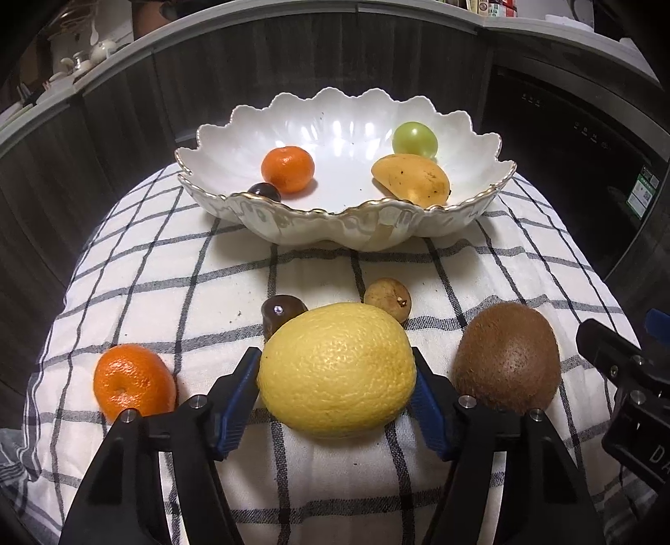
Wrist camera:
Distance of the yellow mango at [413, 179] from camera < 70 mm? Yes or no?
No

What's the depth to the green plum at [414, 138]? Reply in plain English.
The depth at the green plum at [414, 138] is 212 mm.

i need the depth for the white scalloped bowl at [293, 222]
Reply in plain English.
The camera sees the white scalloped bowl at [293, 222] at a depth of 120 mm.

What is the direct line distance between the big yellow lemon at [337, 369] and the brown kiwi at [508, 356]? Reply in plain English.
The real-world distance between the big yellow lemon at [337, 369] and the brown kiwi at [508, 356] is approximately 68 mm.

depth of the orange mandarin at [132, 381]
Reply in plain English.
The orange mandarin at [132, 381] sits 85 mm from the camera.

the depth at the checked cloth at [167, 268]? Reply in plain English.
The checked cloth at [167, 268] lies at roughly 174 mm from the camera.

